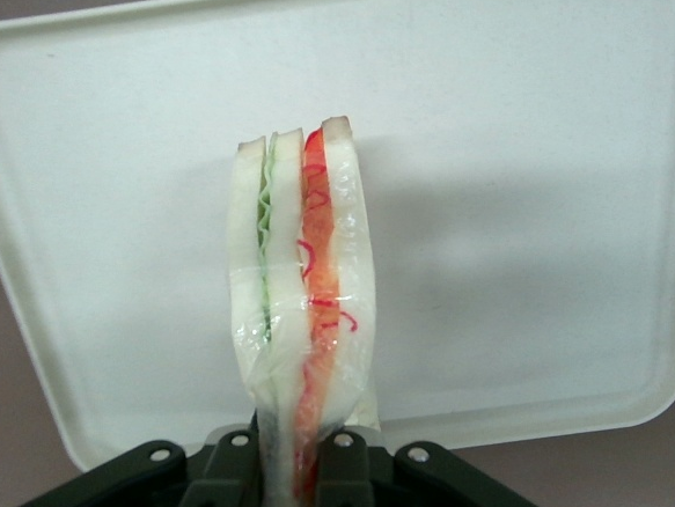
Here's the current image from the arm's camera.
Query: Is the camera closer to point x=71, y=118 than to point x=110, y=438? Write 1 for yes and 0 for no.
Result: 1
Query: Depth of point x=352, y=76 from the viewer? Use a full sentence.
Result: The estimated depth of point x=352, y=76 from the camera is 226 mm.
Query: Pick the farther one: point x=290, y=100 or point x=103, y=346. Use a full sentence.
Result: Comparing how far point x=290, y=100 and point x=103, y=346 are from the camera, the farther is point x=103, y=346.
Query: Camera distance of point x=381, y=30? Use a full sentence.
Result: Seen from the camera, point x=381, y=30 lies at a depth of 220 mm.
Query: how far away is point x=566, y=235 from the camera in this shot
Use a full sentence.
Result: Point x=566, y=235 is at a depth of 249 mm.
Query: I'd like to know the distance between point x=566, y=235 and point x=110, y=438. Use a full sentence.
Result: As the crow flies, point x=566, y=235 to point x=110, y=438 is 303 mm.
